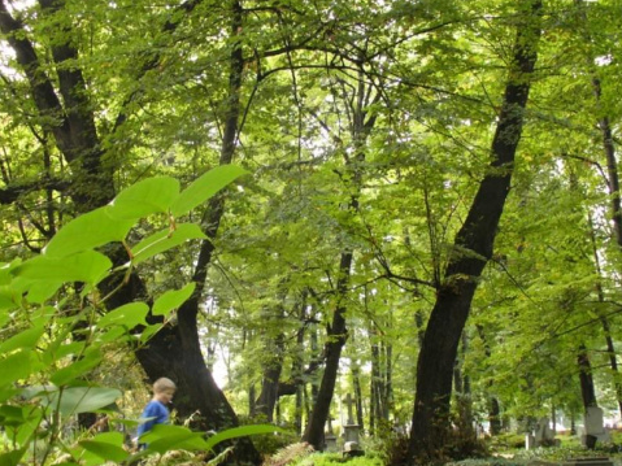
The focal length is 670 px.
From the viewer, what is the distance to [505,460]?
442 inches

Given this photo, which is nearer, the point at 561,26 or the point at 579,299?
the point at 561,26

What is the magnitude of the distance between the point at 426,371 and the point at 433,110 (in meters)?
5.47

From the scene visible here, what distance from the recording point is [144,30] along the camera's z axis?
8.26 m

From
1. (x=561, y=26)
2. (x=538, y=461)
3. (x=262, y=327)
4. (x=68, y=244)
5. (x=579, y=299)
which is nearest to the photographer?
(x=68, y=244)

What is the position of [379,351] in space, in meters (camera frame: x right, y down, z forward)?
(3.05, 5.22, 29.35)

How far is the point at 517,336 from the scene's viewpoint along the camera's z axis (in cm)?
1579

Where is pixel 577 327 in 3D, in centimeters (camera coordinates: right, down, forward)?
(641, 228, 1581)

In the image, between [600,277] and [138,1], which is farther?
[600,277]

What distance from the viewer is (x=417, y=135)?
9089mm

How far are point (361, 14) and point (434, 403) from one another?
22.6 feet

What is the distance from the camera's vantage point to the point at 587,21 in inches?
328

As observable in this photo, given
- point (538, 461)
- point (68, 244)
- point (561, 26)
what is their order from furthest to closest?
point (538, 461), point (561, 26), point (68, 244)

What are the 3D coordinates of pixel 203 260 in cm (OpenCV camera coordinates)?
(-143, 36, 895)

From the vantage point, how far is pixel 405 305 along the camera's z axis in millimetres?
13468

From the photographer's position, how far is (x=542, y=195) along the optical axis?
1543 centimetres

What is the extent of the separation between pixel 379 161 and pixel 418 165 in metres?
0.68

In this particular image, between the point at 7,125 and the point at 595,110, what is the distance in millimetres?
10214

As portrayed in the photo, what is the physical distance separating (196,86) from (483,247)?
18.2 ft

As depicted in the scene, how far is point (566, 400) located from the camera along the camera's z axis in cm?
2088

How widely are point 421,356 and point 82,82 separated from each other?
7.09m

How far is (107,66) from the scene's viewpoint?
8.25 meters

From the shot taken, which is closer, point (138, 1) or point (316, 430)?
point (138, 1)
